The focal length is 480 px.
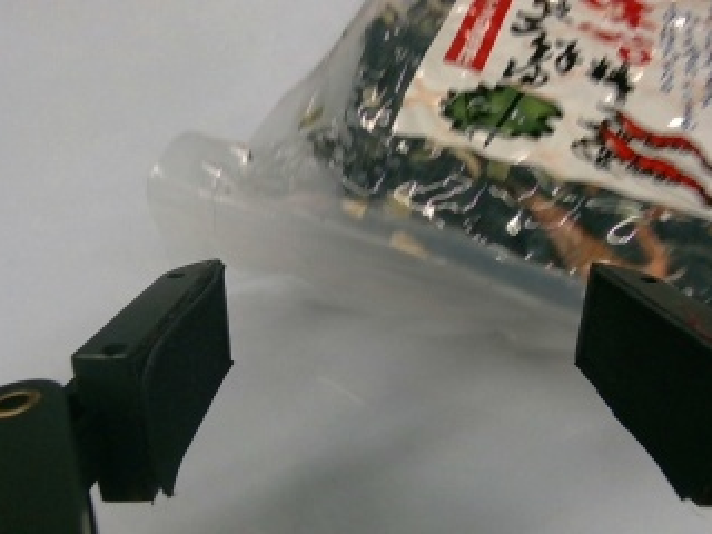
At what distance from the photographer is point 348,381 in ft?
0.465

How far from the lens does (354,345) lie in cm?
14.6

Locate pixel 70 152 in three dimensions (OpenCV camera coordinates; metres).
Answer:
(-0.109, -0.044, 0.184)

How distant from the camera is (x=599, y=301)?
0.090 meters

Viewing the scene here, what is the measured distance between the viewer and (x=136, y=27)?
0.705 feet

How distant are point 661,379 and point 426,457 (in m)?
0.072

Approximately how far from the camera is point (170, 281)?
8.7 cm

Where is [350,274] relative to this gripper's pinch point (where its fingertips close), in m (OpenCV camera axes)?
(-0.012, -0.005, 0.044)

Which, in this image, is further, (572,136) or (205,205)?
(205,205)

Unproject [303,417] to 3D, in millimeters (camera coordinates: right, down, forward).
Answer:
(-15, 43, 138)

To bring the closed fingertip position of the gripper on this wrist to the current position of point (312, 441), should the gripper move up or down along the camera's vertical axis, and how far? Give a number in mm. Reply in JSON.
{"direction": "down", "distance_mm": 41}

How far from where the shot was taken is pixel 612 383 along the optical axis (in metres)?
0.087

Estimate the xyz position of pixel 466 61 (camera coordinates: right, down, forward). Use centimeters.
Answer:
(3.6, -6.7, 15.6)

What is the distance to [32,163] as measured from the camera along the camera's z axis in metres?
0.181

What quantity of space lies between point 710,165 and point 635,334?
9.2 centimetres

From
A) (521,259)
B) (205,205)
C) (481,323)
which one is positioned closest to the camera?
(521,259)

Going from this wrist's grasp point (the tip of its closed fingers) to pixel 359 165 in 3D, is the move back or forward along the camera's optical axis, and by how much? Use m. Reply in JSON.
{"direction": "forward", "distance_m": 0.021}

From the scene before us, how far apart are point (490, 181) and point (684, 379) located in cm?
7.4

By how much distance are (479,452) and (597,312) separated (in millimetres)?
60

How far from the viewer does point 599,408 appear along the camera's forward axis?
13.6 centimetres

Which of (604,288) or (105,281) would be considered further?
(105,281)

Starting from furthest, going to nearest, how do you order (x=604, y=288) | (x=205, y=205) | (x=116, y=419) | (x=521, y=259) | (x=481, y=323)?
(x=205, y=205) > (x=481, y=323) > (x=521, y=259) > (x=604, y=288) > (x=116, y=419)

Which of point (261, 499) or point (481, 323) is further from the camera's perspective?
point (481, 323)

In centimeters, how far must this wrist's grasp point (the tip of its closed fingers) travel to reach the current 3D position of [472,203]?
3.6

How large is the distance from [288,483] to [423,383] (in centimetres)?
4.7

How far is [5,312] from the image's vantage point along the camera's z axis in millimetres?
154

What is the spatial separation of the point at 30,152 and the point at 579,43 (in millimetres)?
205
